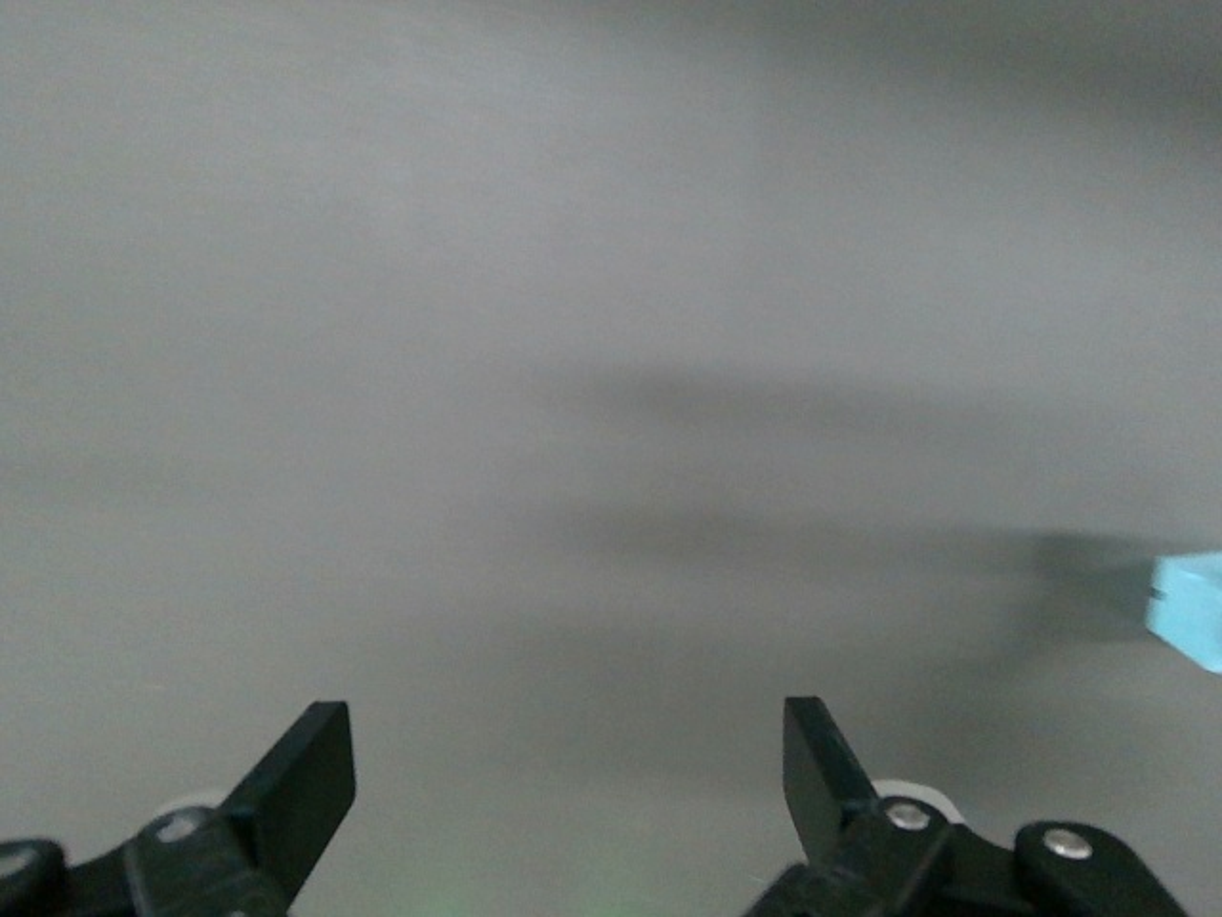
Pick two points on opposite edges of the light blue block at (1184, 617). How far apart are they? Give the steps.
Physical size ≈ 7.3 cm
Endpoints: (1184, 556), (1184, 654)
Size in pixels = 654 − 556 = 98 px
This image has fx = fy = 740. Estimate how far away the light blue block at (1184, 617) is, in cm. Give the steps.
Depth = focal length × physical size / size in pixels = 740 × 7.3 / 98 = 55.1 cm
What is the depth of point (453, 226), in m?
0.45
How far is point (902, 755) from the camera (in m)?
0.59
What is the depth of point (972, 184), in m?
0.46
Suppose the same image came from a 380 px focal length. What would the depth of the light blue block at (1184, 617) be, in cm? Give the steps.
Depth = focal length × physical size / size in pixels = 380 × 7.3 / 98 = 28.3 cm
